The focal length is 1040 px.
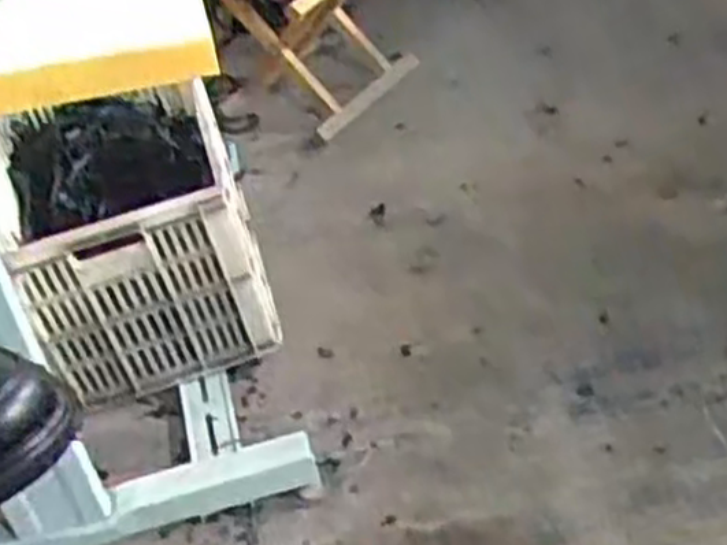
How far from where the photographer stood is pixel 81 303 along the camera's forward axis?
1.447 metres

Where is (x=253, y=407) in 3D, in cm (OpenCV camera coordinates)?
(-15.8, 19.5, 150.7)

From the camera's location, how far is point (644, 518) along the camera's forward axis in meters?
1.259

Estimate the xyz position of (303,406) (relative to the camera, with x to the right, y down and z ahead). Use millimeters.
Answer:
(-86, 190, 1480)

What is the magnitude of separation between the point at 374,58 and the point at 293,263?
0.699 metres

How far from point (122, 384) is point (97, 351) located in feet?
0.238

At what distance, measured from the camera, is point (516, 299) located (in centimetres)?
161.9

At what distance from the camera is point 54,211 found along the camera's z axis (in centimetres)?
165.6

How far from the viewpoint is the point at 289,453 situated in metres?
1.345

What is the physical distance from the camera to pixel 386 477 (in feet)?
4.464

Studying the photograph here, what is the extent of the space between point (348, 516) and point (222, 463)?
0.581 feet

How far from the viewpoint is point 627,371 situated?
4.747 ft

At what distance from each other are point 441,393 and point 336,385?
155 mm

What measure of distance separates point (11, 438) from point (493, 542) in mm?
959

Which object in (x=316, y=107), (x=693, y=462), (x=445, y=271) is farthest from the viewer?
(x=316, y=107)

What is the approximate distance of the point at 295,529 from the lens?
132.9cm

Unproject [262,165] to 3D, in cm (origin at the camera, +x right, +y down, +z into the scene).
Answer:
(-19.3, -20.6, 199.2)

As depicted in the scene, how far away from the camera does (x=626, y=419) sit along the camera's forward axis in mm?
1377

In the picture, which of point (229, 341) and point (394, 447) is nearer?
point (394, 447)

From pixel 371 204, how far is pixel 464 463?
63.7cm

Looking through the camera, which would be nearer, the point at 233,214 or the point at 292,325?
the point at 233,214

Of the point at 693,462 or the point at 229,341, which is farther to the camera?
the point at 229,341

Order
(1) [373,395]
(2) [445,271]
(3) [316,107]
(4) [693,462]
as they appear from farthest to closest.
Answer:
(3) [316,107]
(2) [445,271]
(1) [373,395]
(4) [693,462]
